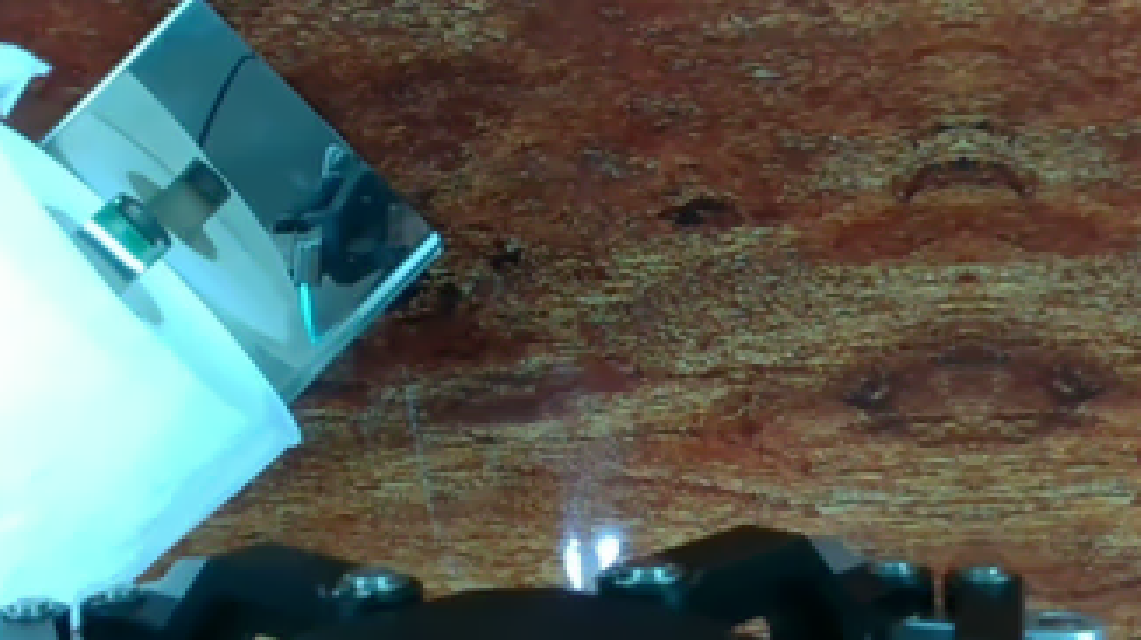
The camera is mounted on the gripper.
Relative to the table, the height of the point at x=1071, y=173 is 0.00 m.
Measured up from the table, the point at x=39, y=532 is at 0.11 m.
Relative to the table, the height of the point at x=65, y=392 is 0.12 m.
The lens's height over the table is 0.44 m.
